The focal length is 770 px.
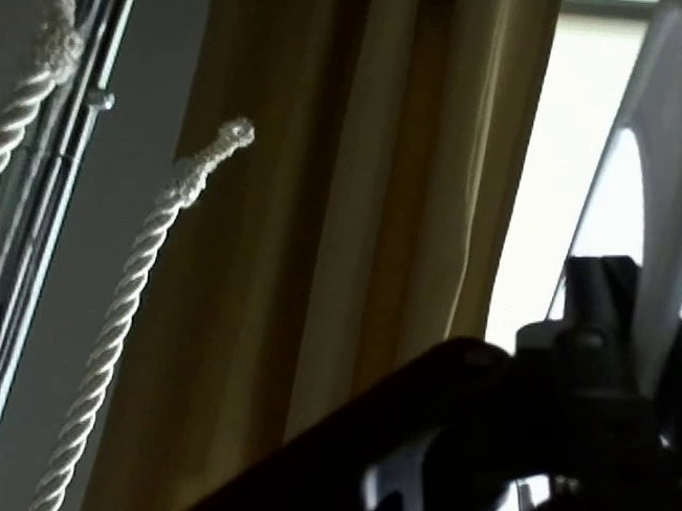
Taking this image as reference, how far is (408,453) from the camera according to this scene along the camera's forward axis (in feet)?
0.332

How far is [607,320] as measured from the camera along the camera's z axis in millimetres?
132

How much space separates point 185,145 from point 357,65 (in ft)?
0.932

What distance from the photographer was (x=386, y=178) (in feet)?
3.430

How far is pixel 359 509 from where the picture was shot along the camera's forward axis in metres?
0.094

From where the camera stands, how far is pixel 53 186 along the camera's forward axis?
13.44 inches

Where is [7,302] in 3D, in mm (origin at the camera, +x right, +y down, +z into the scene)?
(-130, 18, 331)

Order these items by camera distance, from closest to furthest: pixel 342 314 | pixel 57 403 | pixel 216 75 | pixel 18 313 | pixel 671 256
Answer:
pixel 671 256, pixel 18 313, pixel 342 314, pixel 216 75, pixel 57 403

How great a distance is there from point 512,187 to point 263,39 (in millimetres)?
459

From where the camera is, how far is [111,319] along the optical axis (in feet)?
1.205

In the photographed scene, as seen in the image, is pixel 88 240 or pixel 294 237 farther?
pixel 88 240

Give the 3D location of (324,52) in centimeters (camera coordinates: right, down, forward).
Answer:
(-2.3, -29.9, 113.6)

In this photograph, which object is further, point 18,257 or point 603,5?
point 603,5

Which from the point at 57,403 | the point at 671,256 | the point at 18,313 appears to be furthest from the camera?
the point at 57,403

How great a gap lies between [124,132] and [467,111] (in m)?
0.730

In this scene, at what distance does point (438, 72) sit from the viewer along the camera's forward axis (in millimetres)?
1100

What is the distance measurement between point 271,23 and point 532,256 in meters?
0.565

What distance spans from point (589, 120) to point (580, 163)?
8.2 cm

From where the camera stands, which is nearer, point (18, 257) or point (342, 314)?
point (18, 257)

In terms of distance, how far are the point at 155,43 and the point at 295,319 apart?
738 mm

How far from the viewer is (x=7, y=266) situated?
33.2cm

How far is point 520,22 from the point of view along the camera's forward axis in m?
1.119

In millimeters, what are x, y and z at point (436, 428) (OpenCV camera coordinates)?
(13, 23, 104)
